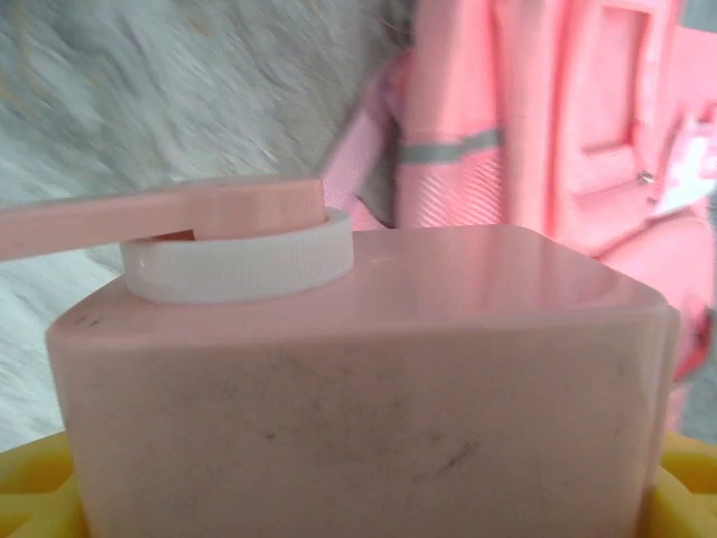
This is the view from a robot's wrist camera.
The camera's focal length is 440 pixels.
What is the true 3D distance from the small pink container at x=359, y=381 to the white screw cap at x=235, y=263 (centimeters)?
2.1 centimetres
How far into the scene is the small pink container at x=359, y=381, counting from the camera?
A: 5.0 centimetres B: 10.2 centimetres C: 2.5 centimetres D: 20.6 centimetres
A
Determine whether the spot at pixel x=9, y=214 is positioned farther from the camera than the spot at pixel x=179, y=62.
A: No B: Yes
A
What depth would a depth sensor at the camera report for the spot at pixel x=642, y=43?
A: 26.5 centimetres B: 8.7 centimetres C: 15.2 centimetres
A
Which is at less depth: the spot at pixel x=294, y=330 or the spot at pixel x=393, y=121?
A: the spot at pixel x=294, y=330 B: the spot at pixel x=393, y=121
A
